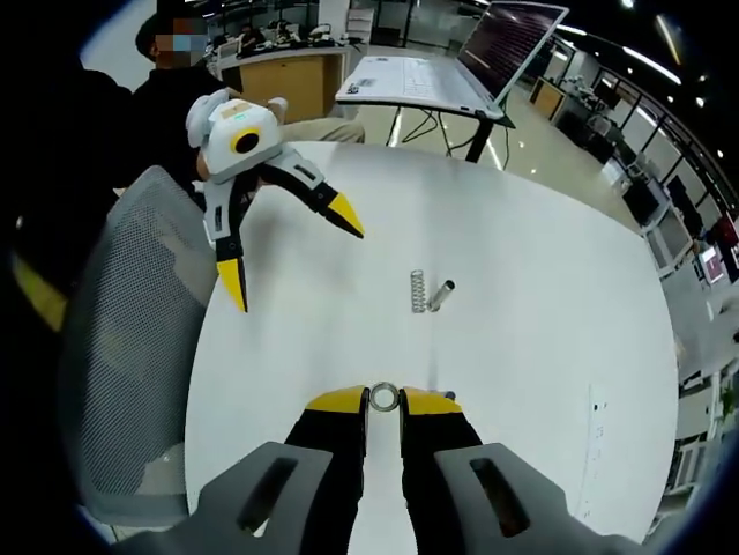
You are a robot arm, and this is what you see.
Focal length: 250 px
Is the spot at (x=510, y=355) farther from the camera than the spot at (x=527, y=121), or is it the other way around? Format: JSON
Answer: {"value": "spot at (x=527, y=121)"}
Is the spot at (x=283, y=446) farther from the camera than the spot at (x=452, y=197), or is it the other way around? Format: JSON
Answer: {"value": "spot at (x=452, y=197)"}
Is the spot at (x=224, y=249) farther from the camera than the spot at (x=403, y=298), or is it the other way around? Format: JSON
Answer: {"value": "spot at (x=403, y=298)"}
the depth at the spot at (x=415, y=309)? Give it in metres. No need to be exact. Format: JSON
Answer: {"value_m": 0.29}
Judging from the image, how far is the spot at (x=403, y=298) from the spot at (x=510, y=355)? Give it in metres. No need to be exact. Format: JSON
Answer: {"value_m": 0.16}
